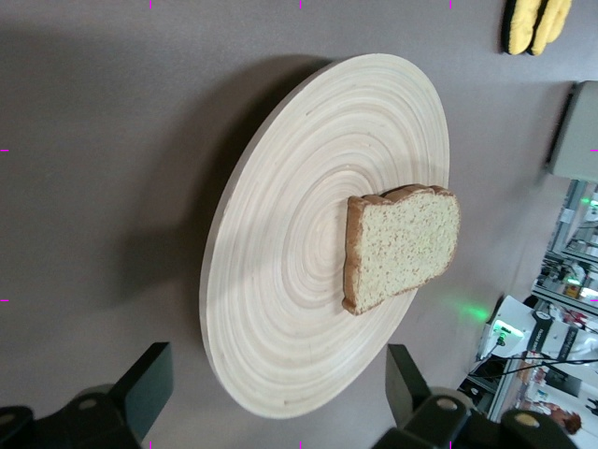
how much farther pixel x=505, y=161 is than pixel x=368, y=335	30.7 centimeters
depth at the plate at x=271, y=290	27.6 centimeters
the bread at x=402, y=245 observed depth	35.9 centimeters
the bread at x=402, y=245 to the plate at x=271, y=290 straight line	15.1 centimeters
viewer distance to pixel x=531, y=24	50.6 centimeters
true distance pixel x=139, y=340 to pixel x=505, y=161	71.1 centimeters
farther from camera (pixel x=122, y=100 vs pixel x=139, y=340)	pixel x=139, y=340
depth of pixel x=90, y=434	9.3 centimeters
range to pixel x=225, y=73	21.2 centimeters
